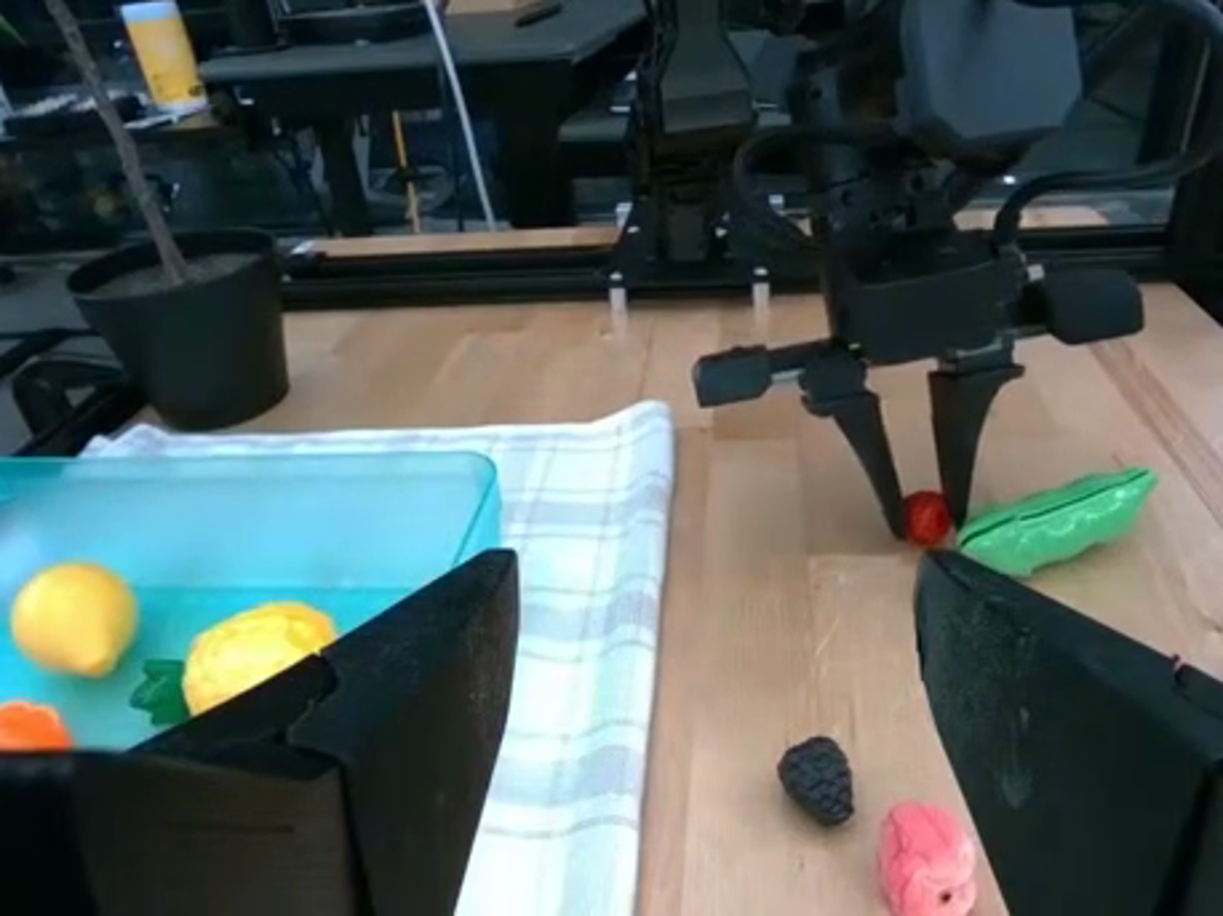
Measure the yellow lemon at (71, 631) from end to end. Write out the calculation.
Physical size ≈ 4.3 cm
Opposite edges: (65, 672), (83, 564)
Size in pixels = √((83 - 65)² + (672 - 564)²) = 109 px
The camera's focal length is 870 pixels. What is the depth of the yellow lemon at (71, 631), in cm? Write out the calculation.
Distance = focal length · physical size / size in pixels = 870 · 4.3 / 109 = 34.3 cm
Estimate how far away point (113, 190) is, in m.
3.428
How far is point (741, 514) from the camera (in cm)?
42.4
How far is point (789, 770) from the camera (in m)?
0.279
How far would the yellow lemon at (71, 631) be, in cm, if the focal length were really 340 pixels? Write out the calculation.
Distance = focal length · physical size / size in pixels = 340 · 4.3 / 109 = 13.4 cm
